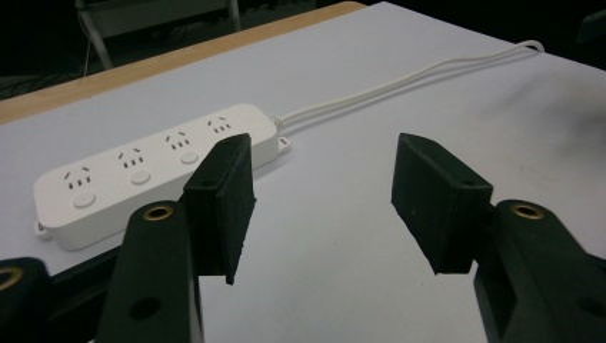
Query: Camera distance of point 262,125? Reply in plain English.
Result: Somewhere near 311 mm.
Query: Find the distance between point 262,125 and point 182,243. Reply in plain English.
Result: I get 253 mm.
Query: Estimate the distance from the camera to point 233,85. Reply in plain English.
Result: Maybe 424 mm.
Query: Where along the depth axis is point 33,202, counting from the camera? Reply in plain English.
Result: It's about 277 mm away.
Query: Which of these two is further from the camera: point 182,243, point 359,57? Reply in plain English.
Result: My answer is point 359,57.
Query: I'm wondering how far point 255,137 is from point 359,57. Reply in plain English.
Result: Roughly 279 mm.
